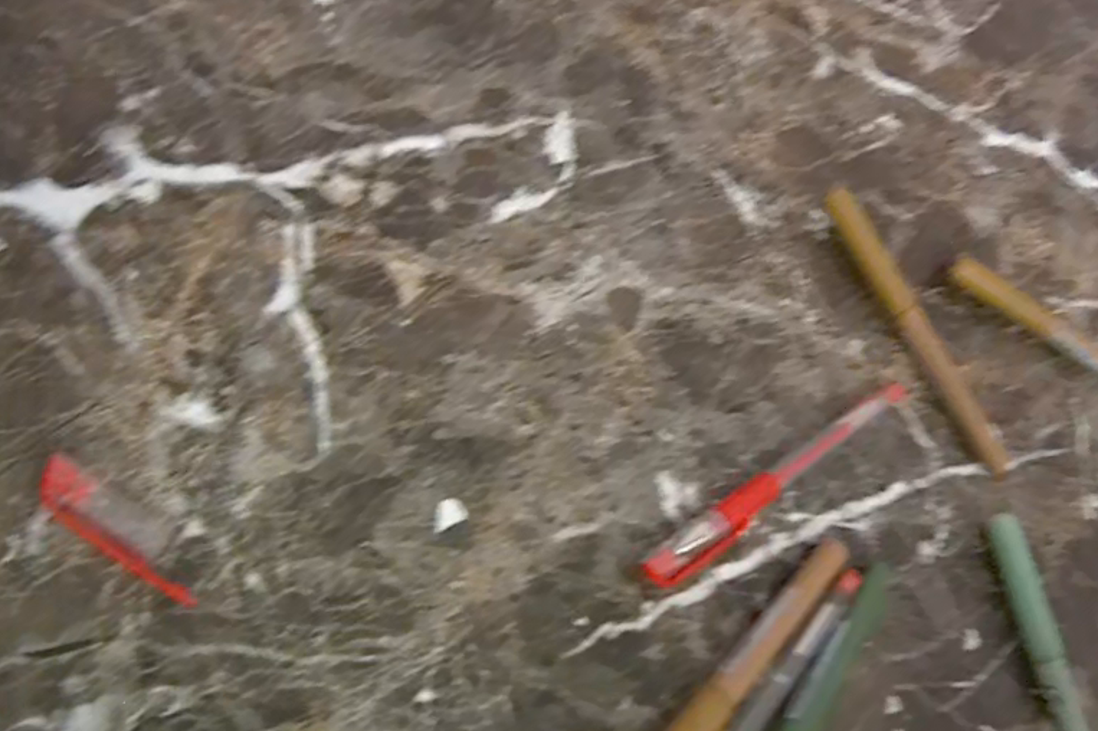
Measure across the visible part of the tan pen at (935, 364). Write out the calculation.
Physical size ≈ 13.9 cm
Opposite edges: (831, 191), (1002, 474)
Apparent size = √((1002 - 831)² + (474 - 191)²) = 331 px
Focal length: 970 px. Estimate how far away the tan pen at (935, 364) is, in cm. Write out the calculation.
Depth = focal length · physical size / apparent size = 970 · 13.9 / 331 = 40.7 cm
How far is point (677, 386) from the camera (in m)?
0.365
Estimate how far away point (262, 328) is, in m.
0.298
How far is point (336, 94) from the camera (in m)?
0.331
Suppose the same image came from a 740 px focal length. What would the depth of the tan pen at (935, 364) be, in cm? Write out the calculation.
Depth = focal length · physical size / apparent size = 740 · 13.9 / 331 = 31.1 cm
